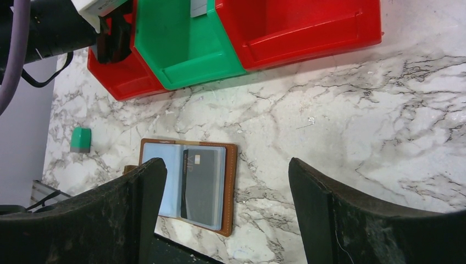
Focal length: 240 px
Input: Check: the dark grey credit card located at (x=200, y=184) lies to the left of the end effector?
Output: Yes.
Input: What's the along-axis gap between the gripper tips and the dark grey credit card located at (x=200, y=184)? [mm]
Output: About 54 mm.
